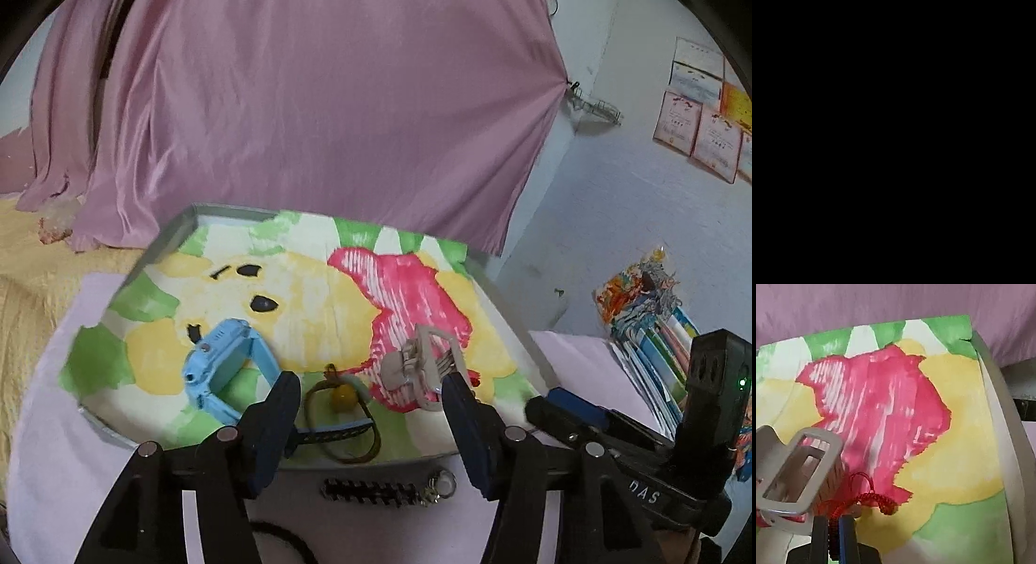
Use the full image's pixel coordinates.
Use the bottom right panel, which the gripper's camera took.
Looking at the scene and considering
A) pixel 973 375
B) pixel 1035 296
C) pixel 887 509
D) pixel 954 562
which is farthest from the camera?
pixel 1035 296

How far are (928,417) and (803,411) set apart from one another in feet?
0.363

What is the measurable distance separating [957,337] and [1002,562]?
210 mm

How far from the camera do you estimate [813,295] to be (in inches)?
31.07

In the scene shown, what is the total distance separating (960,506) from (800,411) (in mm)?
163

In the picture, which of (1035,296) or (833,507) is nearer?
(833,507)

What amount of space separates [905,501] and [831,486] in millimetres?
44

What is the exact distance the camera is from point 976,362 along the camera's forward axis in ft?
0.798

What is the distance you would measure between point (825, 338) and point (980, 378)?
167 millimetres

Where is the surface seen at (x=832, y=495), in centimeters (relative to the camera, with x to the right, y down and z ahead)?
(-3.7, 4.2, 15.7)

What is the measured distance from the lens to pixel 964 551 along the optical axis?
4.88 inches

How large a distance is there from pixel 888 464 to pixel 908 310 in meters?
0.758

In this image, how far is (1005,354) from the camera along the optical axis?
0.864 meters

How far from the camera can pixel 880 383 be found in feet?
0.821

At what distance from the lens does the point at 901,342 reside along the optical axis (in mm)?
270

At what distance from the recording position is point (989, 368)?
0.709 ft

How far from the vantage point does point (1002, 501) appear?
14.4cm

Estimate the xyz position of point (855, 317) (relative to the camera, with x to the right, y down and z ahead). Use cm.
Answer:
(-11.5, -34.4, 84.2)

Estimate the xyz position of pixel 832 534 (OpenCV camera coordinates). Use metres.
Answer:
(-0.026, 0.048, 0.111)

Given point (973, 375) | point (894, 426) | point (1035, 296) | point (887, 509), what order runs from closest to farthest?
point (887, 509)
point (894, 426)
point (973, 375)
point (1035, 296)

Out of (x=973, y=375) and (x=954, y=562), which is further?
(x=973, y=375)

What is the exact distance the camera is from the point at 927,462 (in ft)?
0.583
